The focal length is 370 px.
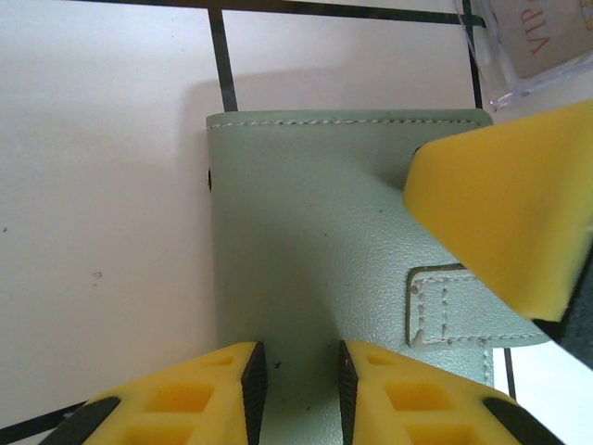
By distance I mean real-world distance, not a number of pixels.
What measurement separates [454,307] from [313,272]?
3.8 centimetres

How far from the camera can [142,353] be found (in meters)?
0.094

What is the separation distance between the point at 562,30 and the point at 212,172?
13.2cm

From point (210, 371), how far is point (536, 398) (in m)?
0.157

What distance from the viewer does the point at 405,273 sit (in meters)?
0.095

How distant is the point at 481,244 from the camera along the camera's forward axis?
2.50 inches

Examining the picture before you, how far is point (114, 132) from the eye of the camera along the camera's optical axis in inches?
3.59

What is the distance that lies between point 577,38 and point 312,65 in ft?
0.311

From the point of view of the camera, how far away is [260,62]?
107mm

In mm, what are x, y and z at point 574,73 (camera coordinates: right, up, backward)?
(103, 56, -134)

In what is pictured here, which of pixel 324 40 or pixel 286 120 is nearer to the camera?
pixel 286 120

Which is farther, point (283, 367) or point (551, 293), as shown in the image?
point (283, 367)

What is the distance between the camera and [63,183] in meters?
0.087

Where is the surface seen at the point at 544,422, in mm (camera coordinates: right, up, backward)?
(111, -87, -161)

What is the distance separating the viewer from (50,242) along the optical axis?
86 mm

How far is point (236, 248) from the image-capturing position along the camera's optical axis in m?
0.091

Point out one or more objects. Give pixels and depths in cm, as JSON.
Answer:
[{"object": "sage-green card holder", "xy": [324, 232], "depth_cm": 9.2}, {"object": "credit cards", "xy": [533, 37], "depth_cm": 13.2}]

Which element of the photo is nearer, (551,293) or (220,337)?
(551,293)
